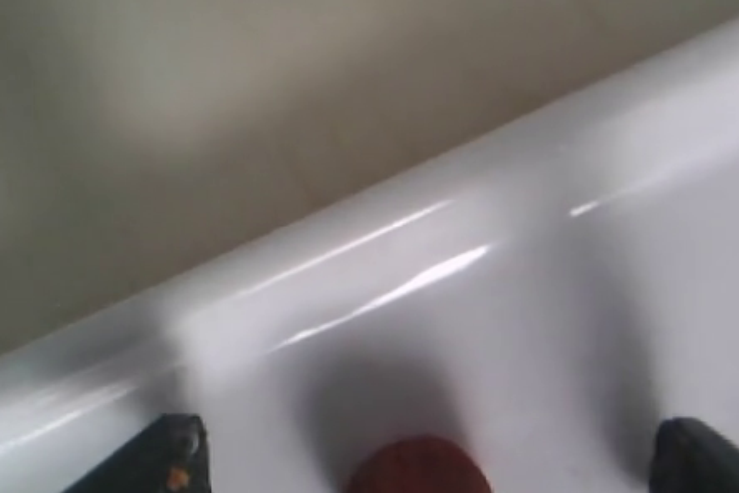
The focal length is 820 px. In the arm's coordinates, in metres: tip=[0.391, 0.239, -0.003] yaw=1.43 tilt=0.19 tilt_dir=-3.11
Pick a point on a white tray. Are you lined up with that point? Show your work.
White tray: at (719, 239)
Going straight down, the gripper lands at: (425, 463)
Error right in the picture ≈ 0.045 m
Error up in the picture ≈ 0.033 m
Picture right, in the arm's axes = (cos(yaw), sin(yaw)) = (cos(1.43), sin(1.43)) = (0.140, 0.990)
Picture up, in the arm's axes = (-sin(yaw), cos(yaw)) = (-0.990, 0.140)
Move = error right * picture right + error up * picture up = 0.045 * (0.140, 0.990) + 0.033 * (-0.990, 0.140) = (-0.026, 0.049) m
Target = tip + move = (0.391, 0.239) + (-0.026, 0.049) = (0.365, 0.288) m
Distance to move = sqrt((-0.026)^2 + 0.049^2) = 0.055 m
Lined up (within 0.02 m)? 0.055 >= 0.02, so no
